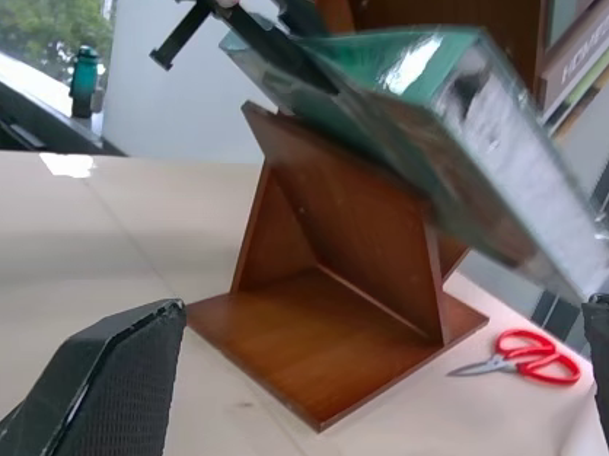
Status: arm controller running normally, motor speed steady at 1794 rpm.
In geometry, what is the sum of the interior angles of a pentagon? The interior angles of a pentagon add up to 540 degrees.
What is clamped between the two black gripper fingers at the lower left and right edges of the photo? Nothing, they are wide apart
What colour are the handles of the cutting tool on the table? Red
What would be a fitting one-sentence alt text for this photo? A thick green-and-white book tilts over a brown wooden stand on a pale table, with a pair of scissors nearby.
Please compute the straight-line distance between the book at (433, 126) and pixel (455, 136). 0.4 in.
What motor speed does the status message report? 1794 rpm
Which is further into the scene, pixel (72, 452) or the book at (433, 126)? The book at (433, 126).
